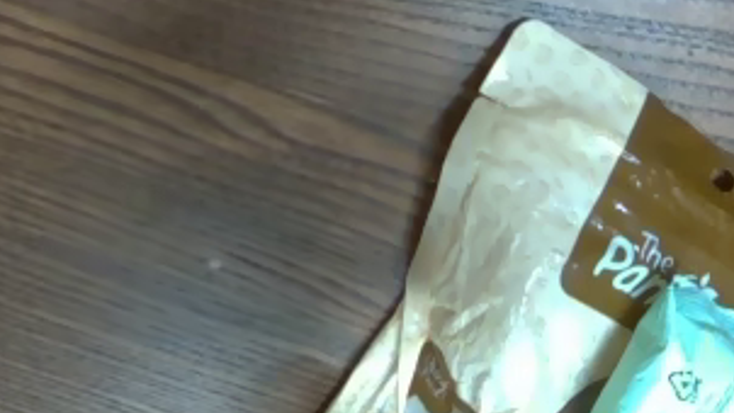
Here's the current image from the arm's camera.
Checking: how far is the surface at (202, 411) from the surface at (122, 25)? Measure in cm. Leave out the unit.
13.3
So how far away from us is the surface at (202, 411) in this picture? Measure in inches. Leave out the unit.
10.9
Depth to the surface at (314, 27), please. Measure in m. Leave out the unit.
0.239
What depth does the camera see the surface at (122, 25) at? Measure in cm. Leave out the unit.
24.2
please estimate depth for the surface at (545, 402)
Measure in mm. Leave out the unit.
225
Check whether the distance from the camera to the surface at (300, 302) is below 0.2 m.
nope
